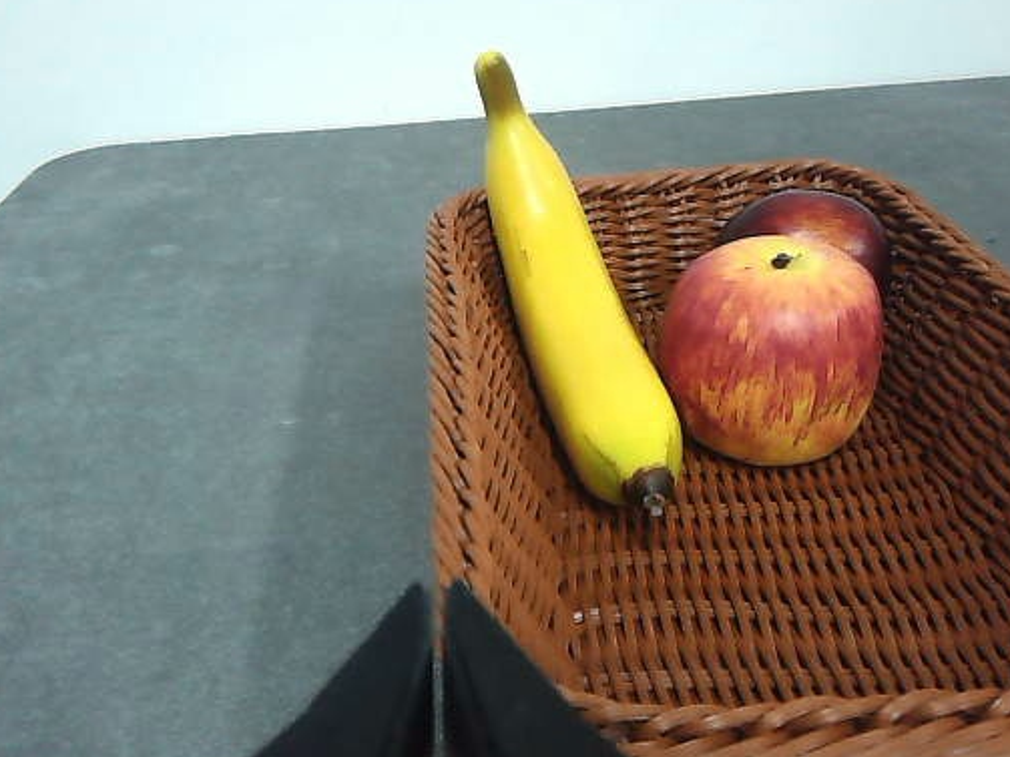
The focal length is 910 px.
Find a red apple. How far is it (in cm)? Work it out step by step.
Location: (770, 350)
Edge pixels: (771, 235), (771, 464)
Apparent size = 464 - 235 = 229 px
True size ≈ 7.5 cm
Distance from the camera = focal length × true size / apparent size = 910 × 7.5 / 229 = 29.8 cm
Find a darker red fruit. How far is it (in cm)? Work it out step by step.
Location: (816, 219)
Edge pixels: (748, 206), (886, 249)
Apparent size = √((886 - 748)² + (249 - 206)²) = 145 px
True size ≈ 5.1 cm
Distance from the camera = focal length × true size / apparent size = 910 × 5.1 / 145 = 32.0 cm
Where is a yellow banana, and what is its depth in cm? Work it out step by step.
Location: (575, 310)
Edge pixels: (510, 297), (602, 256)
Apparent size = √((602 - 510)² + (297 - 256)²) = 101 px
True size ≈ 3.7 cm
Distance from the camera = focal length × true size / apparent size = 910 × 3.7 / 101 = 33.3 cm
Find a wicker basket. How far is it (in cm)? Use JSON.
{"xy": [745, 711], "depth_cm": 17.5}
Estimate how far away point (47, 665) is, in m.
0.267
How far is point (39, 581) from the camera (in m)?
0.297
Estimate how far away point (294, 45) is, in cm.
66.2
